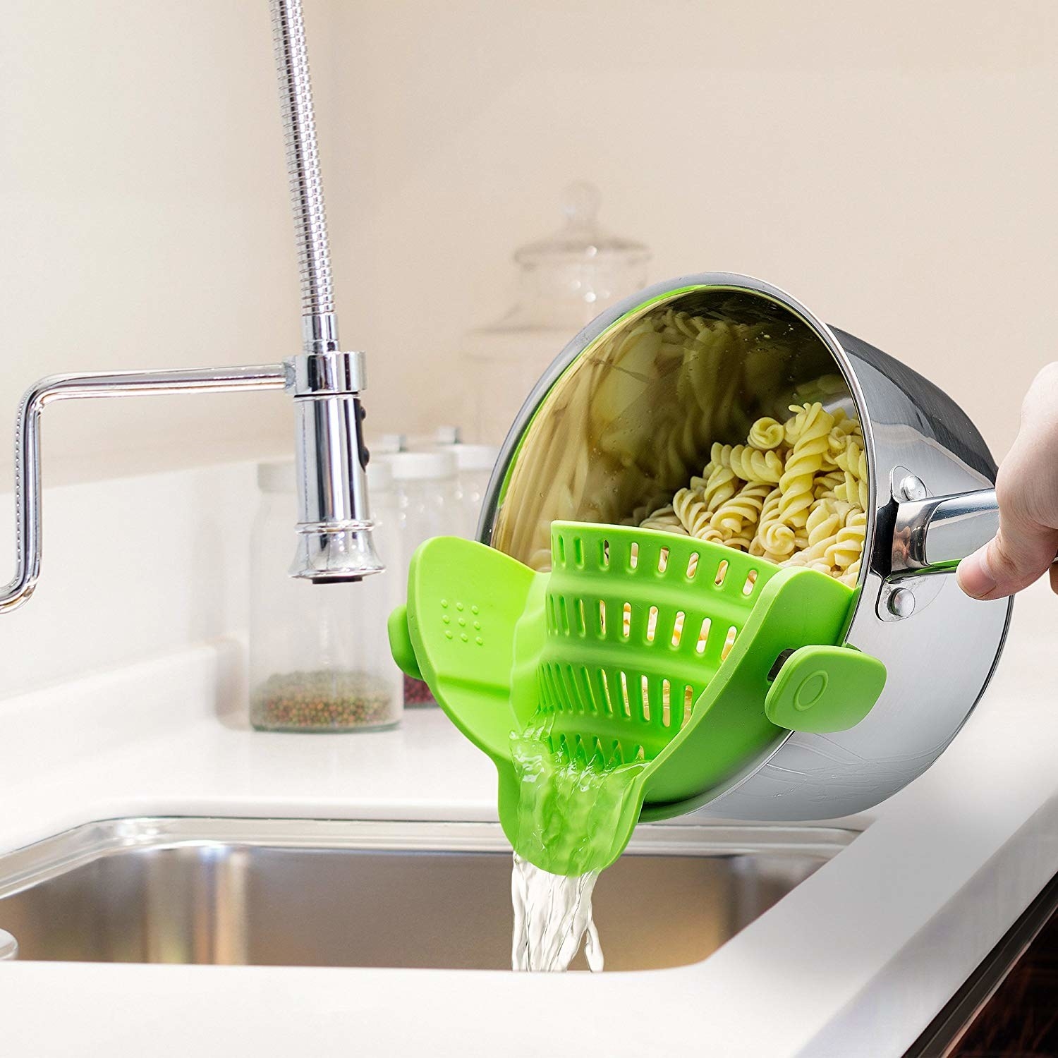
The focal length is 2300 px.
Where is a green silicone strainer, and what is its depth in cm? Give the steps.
Position in the image: (630, 657)
Opposite edges: (393, 640), (884, 678)
Size in the image = sqrt((884 - 393)^2 + (678 - 640)^2) = 492 px
Physical size: about 20.1 cm
Depth = focal length * physical size / size in the image = 2300 * 20.1 / 492 = 94.0 cm
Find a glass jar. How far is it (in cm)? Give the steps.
Position in the image: (321, 622)
Opposite edges: (292, 463), (328, 730)
Size in the image = sqrt((328 - 292)^2 + (730 - 463)^2) = 269 px
Physical size: about 15.4 cm
Depth = focal length * physical size / size in the image = 2300 * 15.4 / 269 = 131.7 cm
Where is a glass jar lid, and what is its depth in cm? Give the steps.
Position in the image: (581, 235)
Opposite edges: (514, 251), (643, 243)
Size in the image = sqrt((643 - 514)^2 + (251 - 243)^2) = 129 px
Physical size: about 9.3 cm
Depth = focal length * physical size / size in the image = 2300 * 9.3 / 129 = 165.8 cm
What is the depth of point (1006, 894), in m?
0.970
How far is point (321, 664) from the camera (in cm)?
131.5
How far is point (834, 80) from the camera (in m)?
1.568
